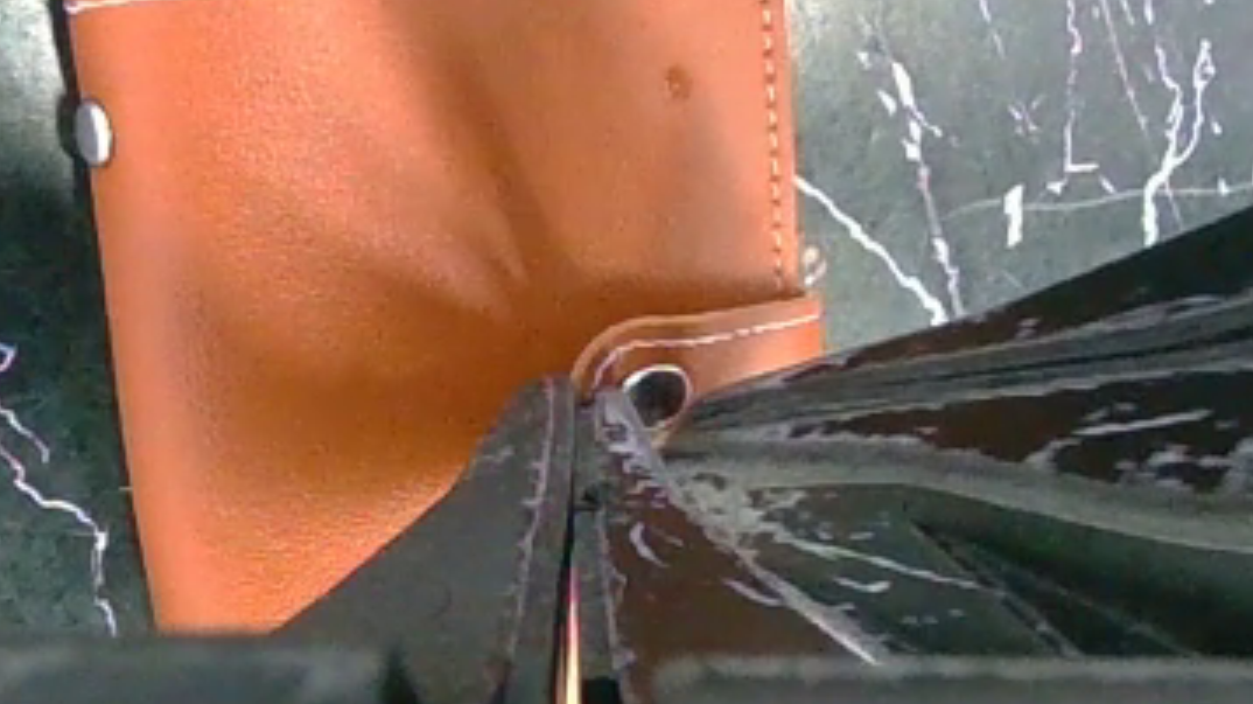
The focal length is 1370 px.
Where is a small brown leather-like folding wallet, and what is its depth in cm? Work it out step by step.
Position in the image: (421, 169)
Endpoints: (111, 305), (791, 220)
Apparent span = sqrt((791 - 111)^2 + (305 - 220)^2) = 685 px
Actual span ≈ 7.7 cm
Distance from the camera = focal length * actual span / apparent span = 1370 * 7.7 / 685 = 15.4 cm
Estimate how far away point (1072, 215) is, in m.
0.205
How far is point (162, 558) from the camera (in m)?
0.140
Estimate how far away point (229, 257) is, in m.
0.136
